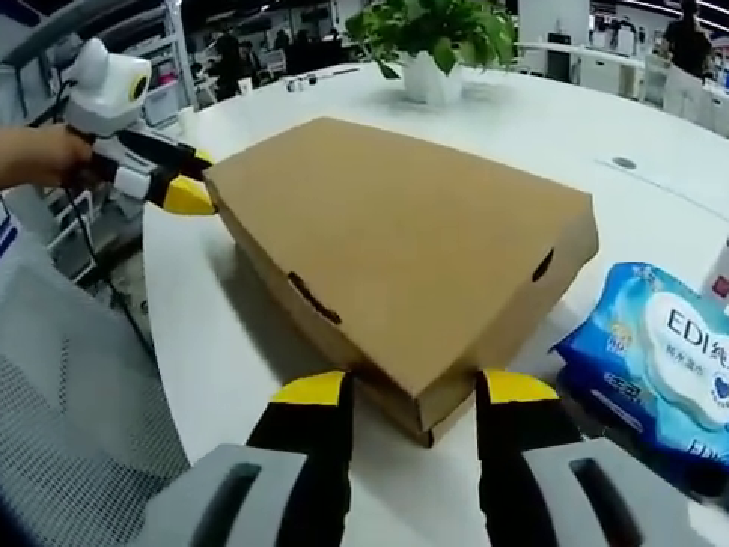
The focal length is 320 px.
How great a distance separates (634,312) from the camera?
0.134m

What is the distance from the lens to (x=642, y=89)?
63.54 inches

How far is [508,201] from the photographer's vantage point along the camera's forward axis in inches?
5.81

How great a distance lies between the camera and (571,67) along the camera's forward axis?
3074 millimetres

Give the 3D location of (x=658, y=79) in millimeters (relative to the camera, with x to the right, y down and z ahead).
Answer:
(2381, -1546, 1361)

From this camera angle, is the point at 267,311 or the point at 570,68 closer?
the point at 267,311

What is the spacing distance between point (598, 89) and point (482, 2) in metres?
2.635

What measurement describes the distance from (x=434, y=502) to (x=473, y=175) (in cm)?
18.7

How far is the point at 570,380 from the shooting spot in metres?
0.148

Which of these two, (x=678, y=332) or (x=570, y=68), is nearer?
(x=678, y=332)

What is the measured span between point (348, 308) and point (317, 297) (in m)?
0.015

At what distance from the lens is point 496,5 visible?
446 millimetres

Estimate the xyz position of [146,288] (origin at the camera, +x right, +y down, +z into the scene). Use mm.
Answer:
(-256, 26, 308)

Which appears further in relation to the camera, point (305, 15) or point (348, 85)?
point (305, 15)

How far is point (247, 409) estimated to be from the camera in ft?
0.633

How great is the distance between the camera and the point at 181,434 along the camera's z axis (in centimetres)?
18.0

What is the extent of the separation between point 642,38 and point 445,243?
6.339m
